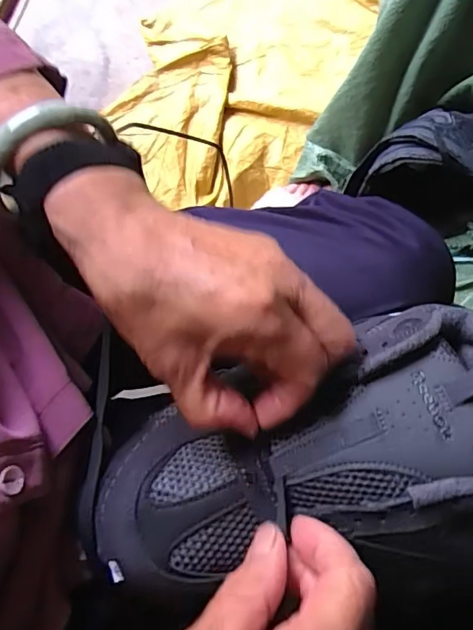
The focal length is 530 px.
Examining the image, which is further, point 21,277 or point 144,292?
point 21,277

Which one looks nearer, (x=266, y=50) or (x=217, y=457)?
(x=217, y=457)

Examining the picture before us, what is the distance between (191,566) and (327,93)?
0.731m

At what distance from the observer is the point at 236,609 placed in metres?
0.229

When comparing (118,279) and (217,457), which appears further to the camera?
(217,457)

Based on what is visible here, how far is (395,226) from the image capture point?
0.343 m

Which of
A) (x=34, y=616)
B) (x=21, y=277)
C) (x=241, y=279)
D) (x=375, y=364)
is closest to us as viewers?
(x=241, y=279)

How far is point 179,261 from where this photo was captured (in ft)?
0.782

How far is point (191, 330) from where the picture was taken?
0.237 metres

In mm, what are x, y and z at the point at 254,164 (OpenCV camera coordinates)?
(30, -238, 796)

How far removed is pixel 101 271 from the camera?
24.2cm

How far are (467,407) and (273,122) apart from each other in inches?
27.17

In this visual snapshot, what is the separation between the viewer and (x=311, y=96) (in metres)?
0.810

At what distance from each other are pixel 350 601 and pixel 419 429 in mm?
79

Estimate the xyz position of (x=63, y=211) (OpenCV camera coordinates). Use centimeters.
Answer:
(-7.7, -4.9, 24.7)

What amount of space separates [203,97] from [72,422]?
2.162ft

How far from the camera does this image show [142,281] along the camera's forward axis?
0.780 feet

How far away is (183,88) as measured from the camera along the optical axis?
2.776 ft

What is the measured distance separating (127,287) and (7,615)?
18.6cm

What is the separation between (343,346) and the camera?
253 mm

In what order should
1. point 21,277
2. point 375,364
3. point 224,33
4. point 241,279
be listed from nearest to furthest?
1. point 241,279
2. point 375,364
3. point 21,277
4. point 224,33

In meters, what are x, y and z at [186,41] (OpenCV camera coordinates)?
(-0.085, -0.473, 0.858)

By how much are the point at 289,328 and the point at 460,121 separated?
51.4 cm
